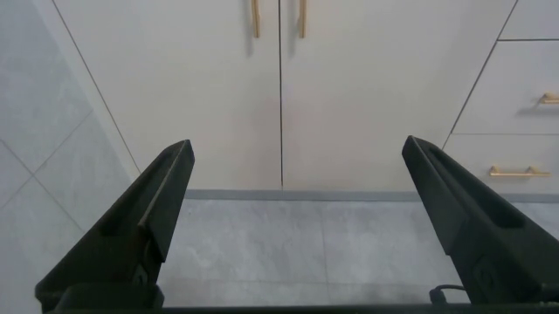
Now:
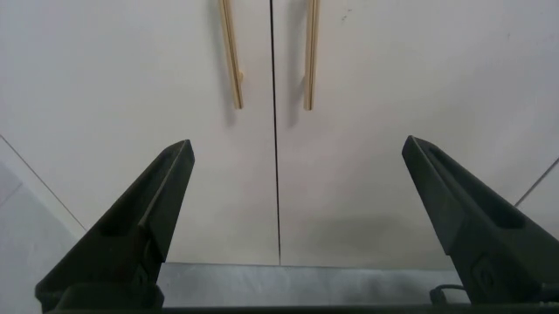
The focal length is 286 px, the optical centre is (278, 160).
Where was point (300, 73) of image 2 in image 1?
[296, 15]
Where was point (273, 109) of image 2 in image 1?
[279, 41]
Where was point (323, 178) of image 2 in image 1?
[313, 99]
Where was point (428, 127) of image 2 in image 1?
[380, 56]
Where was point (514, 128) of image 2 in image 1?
[436, 57]
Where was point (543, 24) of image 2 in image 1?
out of view
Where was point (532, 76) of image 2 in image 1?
[438, 18]
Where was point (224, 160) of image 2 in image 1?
[245, 82]
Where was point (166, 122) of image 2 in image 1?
[210, 51]
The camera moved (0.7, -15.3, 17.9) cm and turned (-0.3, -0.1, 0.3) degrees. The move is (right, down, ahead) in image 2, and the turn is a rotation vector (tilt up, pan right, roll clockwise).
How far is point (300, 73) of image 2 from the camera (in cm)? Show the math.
Match in image 1: (296, 15)
Lens distortion: small
Without the rotation = (296, 15) rotated by (0.3, 0.1, -0.3) degrees = (296, 13)
Parallax in y = 13 - 73 = -60 px
Pixels from centre = 13 - 160 = -147 px
Depth = (focal length × move down - pixels from centre × move ahead) / parallax = (286 × (-15.3) - (-147) × 17.9) / (-60) = (-4375.8 - (-2631.3)) / (-60) = -1744.5 / (-60) = 29.1 cm
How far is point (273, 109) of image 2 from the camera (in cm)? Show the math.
Match in image 1: (279, 41)
Lens distortion: small
Without the rotation = (279, 41) rotated by (0.3, 0.1, -0.3) degrees = (279, 39)
Parallax in y = 39 - 109 = -70 px
Pixels from centre = 39 - 160 = -121 px
Depth = (focal length × move down - pixels from centre × move ahead) / parallax = (286 × (-15.3) - (-121) × 17.9) / (-70) = (-4375.8 - (-2165.9)) / (-70) = -2209.9 / (-70) = 31.6 cm
